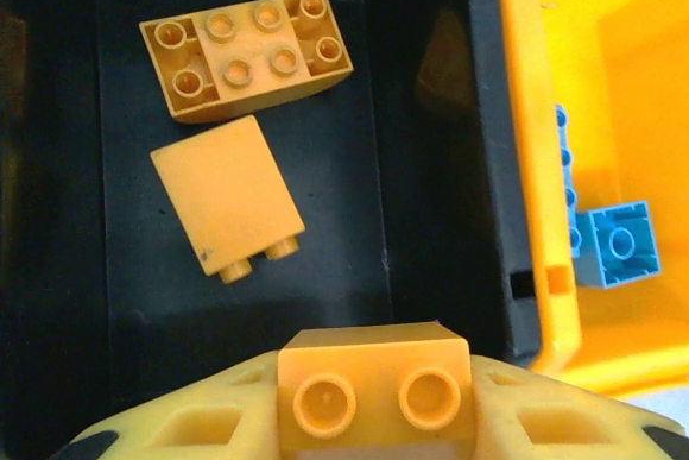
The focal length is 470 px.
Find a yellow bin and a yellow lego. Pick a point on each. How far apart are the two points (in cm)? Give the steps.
Yellow bin: pixel (632, 13), depth ~ 21.0 cm
Yellow lego: pixel (239, 60), depth ~ 14.9 cm
Offset across the image ~ 16.6 cm
Depth offset = 21.0 - 14.9 = 6.1 cm
Straight-line distance = sqrt(offset across the image**2 + depth offset**2) = sqrt(16.6**2 + 6.1**2) = 17.7 cm
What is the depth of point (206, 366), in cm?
16.0
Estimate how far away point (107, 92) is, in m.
0.158
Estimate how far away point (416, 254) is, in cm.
15.9
